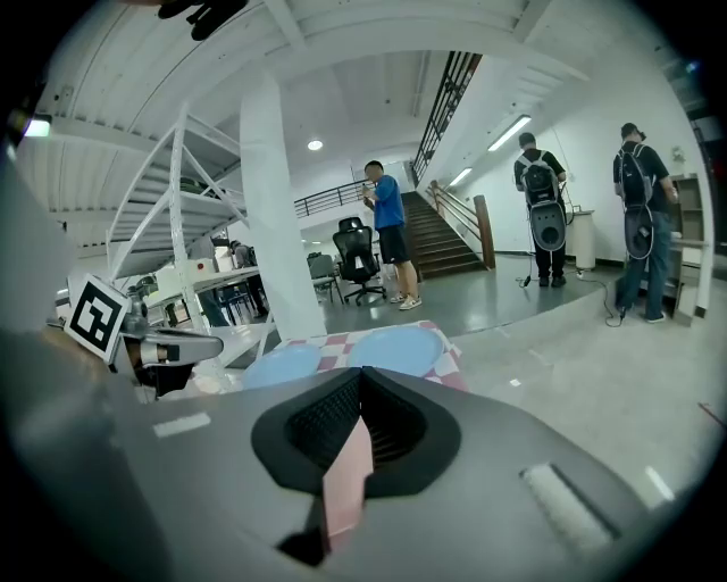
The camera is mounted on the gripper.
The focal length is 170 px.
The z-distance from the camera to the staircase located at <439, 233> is 3.6 meters.
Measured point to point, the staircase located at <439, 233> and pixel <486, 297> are 2.4 meters apart.
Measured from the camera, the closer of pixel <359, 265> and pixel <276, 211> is pixel <276, 211>.
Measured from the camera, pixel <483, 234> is 2.4 meters away.
